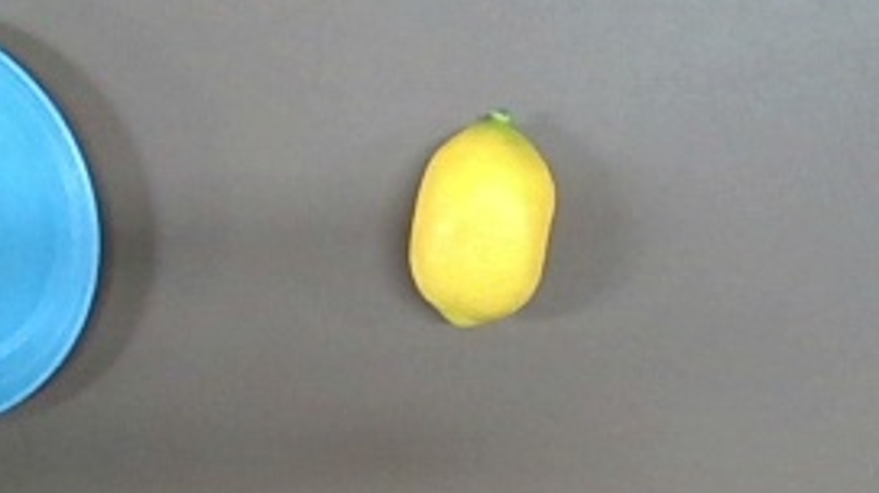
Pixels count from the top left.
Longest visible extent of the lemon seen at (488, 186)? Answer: ~9.2 cm
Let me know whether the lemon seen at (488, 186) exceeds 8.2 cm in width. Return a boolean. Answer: false
